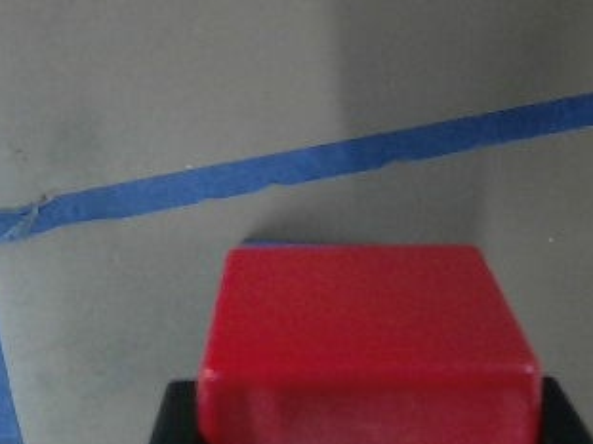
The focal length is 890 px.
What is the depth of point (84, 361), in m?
0.250
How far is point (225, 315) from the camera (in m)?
0.149
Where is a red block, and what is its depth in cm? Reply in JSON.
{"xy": [368, 387], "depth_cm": 12.9}
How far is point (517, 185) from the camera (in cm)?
25.9
